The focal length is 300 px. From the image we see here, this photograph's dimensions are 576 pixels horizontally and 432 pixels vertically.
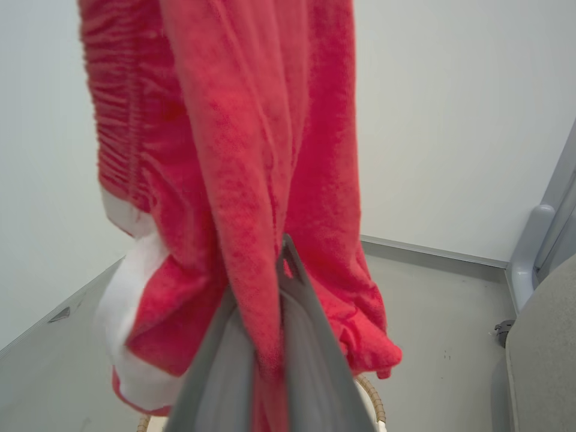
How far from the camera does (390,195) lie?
724 millimetres

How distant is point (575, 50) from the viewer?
486mm

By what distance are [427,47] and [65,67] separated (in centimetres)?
70.9

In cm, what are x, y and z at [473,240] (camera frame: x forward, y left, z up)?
(70.3, -41.8, -5.5)

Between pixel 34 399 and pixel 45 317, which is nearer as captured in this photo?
pixel 34 399

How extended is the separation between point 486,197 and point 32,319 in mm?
999

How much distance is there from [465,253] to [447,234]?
0.064 m

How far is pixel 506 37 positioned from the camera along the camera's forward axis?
0.510 m

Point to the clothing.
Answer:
[235, 150]

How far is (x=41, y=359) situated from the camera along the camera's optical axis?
1.767 ft

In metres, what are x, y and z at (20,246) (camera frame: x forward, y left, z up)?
(0.527, 0.533, -0.062)

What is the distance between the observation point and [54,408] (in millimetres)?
471

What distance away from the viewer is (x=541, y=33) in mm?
492

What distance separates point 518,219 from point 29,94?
3.294 ft

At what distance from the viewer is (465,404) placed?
51.3 cm

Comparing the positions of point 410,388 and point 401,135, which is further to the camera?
point 401,135

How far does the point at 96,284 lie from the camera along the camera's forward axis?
69.6 centimetres
